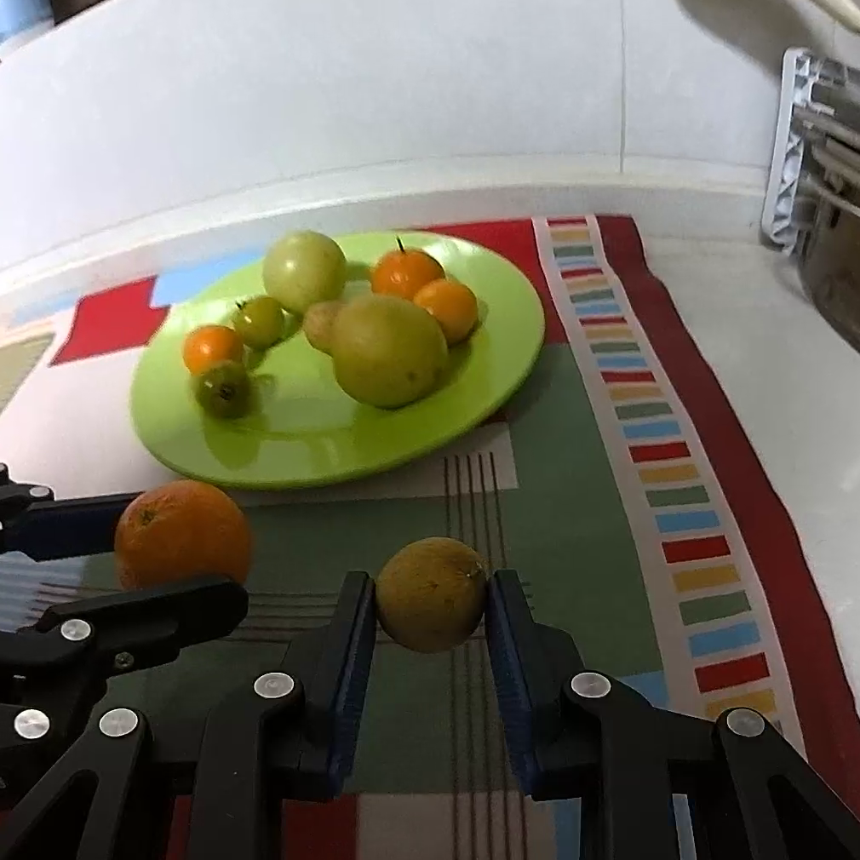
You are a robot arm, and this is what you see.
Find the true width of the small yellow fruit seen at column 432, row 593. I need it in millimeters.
About 25mm.
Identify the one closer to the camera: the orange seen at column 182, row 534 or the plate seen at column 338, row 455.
Going with the orange.
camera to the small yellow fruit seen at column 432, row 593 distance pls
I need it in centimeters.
I'd say 10.9cm.
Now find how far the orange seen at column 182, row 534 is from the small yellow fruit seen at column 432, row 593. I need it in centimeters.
Roughly 6.5cm in a straight line.
